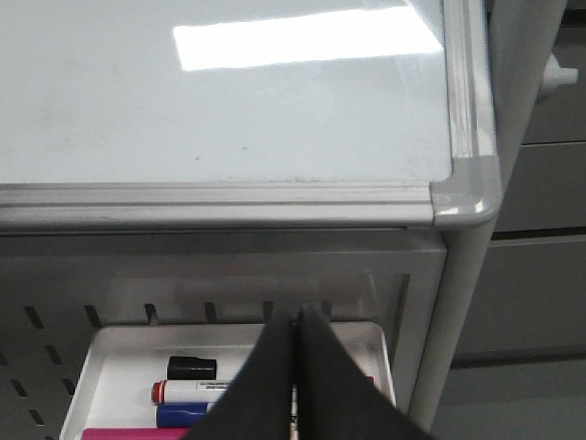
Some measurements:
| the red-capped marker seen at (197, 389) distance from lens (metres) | 0.328 |
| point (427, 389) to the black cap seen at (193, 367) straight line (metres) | 0.174 |
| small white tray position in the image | (87, 378) |
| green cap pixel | not in frame |
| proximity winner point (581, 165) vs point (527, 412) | point (581, 165) |
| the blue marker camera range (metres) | 0.314 |
